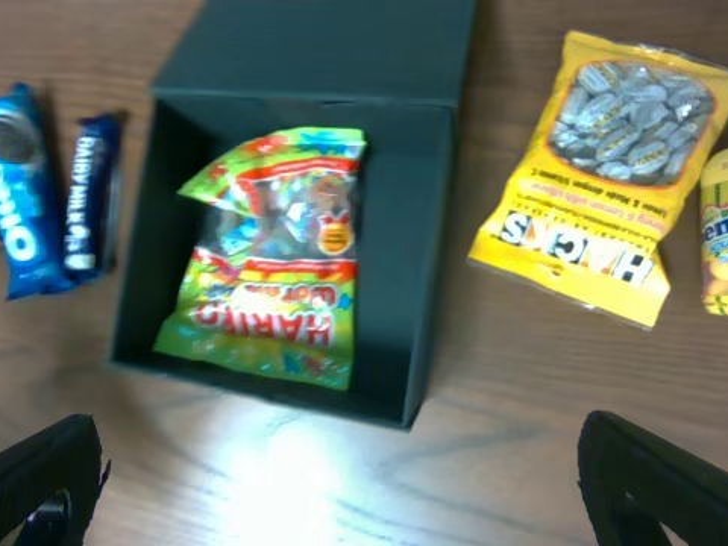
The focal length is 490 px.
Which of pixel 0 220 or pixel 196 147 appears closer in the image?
pixel 196 147

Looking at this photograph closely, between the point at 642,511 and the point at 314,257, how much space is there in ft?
0.898

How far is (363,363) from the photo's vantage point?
1.145 ft

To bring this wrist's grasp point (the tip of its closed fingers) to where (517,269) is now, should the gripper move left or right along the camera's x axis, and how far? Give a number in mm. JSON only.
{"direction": "right", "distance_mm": 103}

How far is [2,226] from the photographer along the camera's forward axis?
382 millimetres

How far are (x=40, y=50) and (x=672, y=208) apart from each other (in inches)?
20.80

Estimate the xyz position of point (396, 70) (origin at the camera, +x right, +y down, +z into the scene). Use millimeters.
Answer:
(19, -120, 292)

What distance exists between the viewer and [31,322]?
413 mm

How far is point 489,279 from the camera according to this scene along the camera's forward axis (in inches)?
13.43

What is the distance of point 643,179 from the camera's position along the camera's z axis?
29.9cm

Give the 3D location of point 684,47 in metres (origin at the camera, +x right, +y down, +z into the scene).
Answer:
(0.207, -0.146, 0.329)

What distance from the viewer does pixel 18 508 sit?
0.226 feet

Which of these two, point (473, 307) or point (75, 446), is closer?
point (75, 446)

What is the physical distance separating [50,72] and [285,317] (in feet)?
1.082

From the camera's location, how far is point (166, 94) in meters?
0.312

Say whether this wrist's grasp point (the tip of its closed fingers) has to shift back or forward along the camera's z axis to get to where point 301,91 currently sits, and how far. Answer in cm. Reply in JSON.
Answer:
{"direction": "forward", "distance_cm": 20.0}

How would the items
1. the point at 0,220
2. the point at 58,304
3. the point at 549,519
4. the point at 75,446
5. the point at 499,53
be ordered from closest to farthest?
the point at 75,446
the point at 549,519
the point at 499,53
the point at 0,220
the point at 58,304

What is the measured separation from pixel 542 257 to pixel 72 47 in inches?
17.30

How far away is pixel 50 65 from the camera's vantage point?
16.96 inches

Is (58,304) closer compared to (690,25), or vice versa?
(690,25)

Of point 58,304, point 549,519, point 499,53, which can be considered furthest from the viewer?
point 58,304

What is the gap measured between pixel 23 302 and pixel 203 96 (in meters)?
0.267

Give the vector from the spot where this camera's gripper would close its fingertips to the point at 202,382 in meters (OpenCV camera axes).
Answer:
(-0.093, 0.033, 0.201)

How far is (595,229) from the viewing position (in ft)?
0.992

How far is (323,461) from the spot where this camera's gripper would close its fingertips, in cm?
27.9

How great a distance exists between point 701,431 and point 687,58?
228 millimetres

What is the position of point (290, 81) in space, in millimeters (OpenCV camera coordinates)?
(-46, -118, 300)
